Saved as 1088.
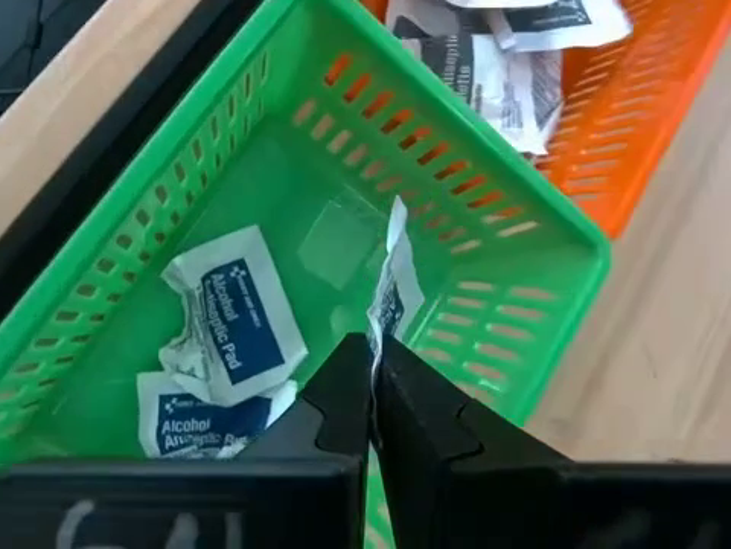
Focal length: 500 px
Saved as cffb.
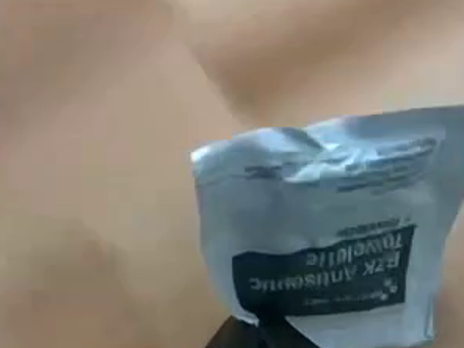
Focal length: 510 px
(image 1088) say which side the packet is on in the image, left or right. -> left
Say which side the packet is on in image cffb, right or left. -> right
